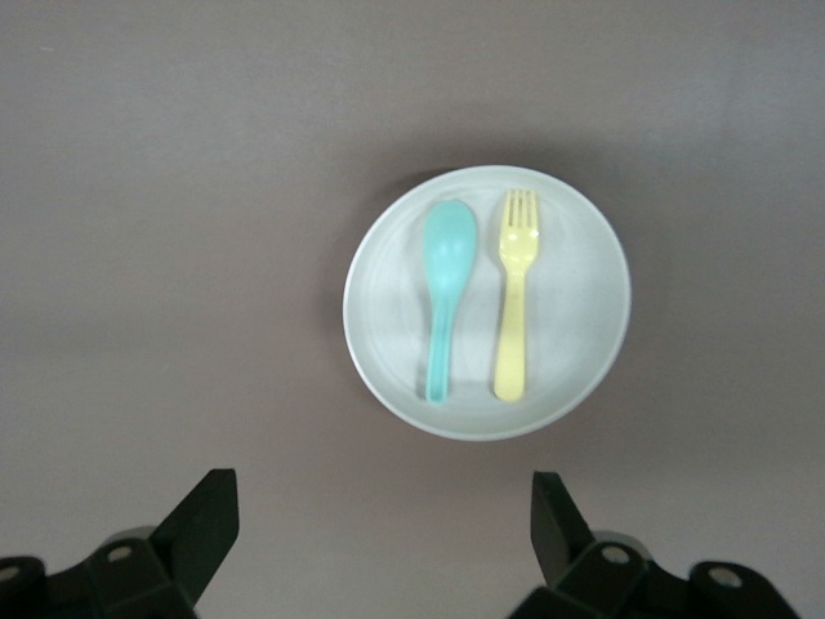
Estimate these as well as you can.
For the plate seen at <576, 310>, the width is 19.9 cm.
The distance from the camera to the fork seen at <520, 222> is 33.6 cm.
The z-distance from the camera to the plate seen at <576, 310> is 36.7 cm.
